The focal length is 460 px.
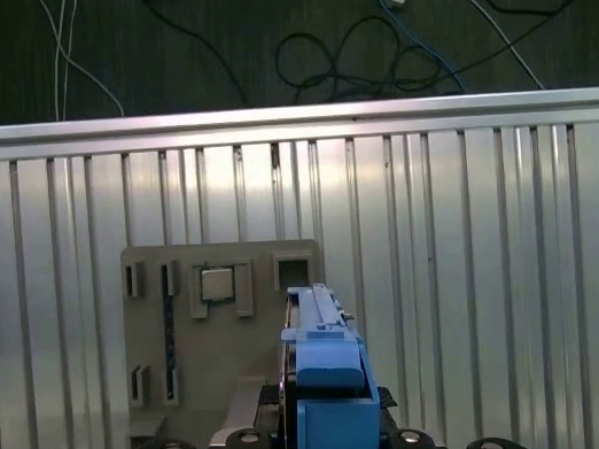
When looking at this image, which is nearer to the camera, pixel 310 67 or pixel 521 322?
pixel 521 322

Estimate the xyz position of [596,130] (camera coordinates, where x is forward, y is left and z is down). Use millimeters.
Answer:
(495, -322, -102)

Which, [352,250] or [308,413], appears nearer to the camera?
[308,413]

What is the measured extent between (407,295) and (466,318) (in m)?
0.069

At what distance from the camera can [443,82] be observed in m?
1.345

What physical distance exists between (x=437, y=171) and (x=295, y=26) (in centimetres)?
99.8

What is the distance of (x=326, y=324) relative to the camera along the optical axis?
0.498 ft

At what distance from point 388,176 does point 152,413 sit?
35.5 cm

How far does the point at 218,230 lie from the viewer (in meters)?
0.483

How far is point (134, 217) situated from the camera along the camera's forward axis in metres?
0.482

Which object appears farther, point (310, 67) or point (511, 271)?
point (310, 67)

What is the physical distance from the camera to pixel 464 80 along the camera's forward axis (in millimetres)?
1348

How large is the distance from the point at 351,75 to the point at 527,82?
522mm

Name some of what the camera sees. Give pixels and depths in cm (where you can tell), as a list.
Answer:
- desk (479, 296): 49.1 cm
- disk (317, 310)
- grey tray (216, 342): 47.6 cm

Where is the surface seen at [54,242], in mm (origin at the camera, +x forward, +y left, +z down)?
(480, 262, 20)

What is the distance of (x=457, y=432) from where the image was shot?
489 mm

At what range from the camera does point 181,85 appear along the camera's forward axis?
51.93 inches

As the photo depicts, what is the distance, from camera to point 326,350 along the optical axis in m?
0.128
